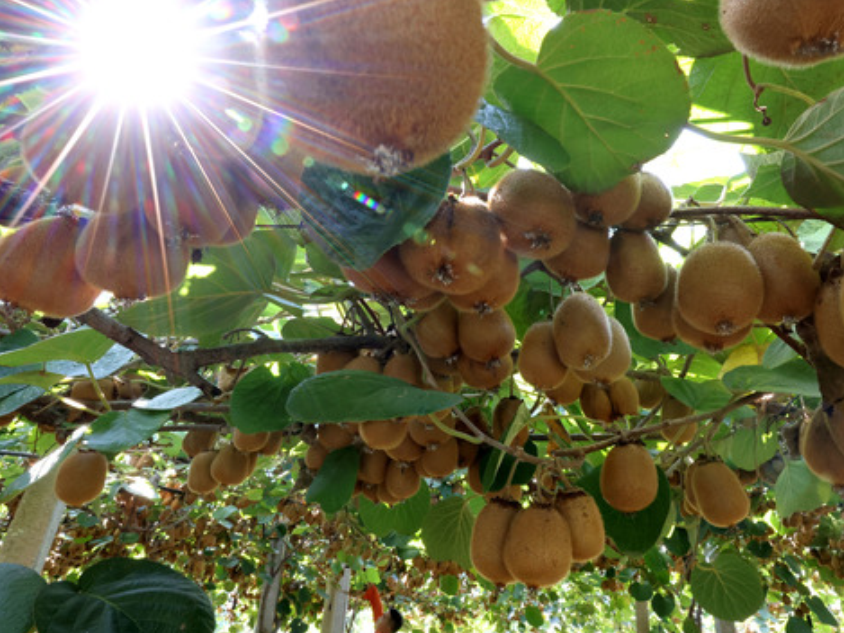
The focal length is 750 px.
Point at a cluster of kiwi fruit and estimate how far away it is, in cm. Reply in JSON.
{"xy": [537, 538], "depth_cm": 60.4}
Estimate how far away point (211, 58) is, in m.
0.309
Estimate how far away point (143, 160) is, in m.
0.373
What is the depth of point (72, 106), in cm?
38.0
